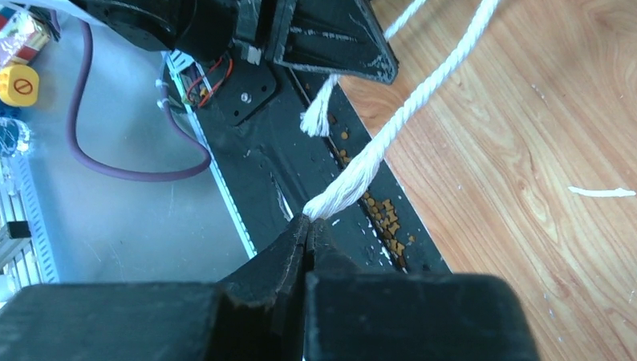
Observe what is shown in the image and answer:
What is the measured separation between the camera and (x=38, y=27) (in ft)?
1.79

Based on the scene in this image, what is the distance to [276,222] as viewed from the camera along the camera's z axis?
33.0 centimetres

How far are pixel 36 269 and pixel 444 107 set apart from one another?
0.64 metres

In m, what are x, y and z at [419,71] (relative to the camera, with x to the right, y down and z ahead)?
(0.082, -0.088, 0.277)

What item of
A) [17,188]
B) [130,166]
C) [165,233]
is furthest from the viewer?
[17,188]

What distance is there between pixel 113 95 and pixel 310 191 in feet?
1.09

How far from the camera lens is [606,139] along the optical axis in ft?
0.71

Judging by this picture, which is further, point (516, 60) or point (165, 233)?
point (165, 233)

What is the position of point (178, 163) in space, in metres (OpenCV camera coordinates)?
(-0.162, -0.020, 0.400)

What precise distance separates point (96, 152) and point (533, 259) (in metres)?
0.53

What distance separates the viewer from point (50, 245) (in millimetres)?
524

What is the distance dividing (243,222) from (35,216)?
424 mm

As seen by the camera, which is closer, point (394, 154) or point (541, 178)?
point (541, 178)

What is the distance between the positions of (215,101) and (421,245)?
258mm

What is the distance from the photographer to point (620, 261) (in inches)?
8.31

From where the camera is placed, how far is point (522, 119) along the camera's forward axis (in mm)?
241

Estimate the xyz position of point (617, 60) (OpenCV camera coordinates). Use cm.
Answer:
(19.3, -7.7, 21.7)

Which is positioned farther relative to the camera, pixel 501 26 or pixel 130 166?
pixel 130 166

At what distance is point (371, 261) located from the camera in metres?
0.29

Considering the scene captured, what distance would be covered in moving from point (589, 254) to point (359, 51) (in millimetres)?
199

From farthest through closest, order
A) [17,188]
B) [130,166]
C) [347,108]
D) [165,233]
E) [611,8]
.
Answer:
[17,188]
[130,166]
[165,233]
[347,108]
[611,8]

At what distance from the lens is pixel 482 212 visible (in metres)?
0.25

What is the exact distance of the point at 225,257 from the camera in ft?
1.18
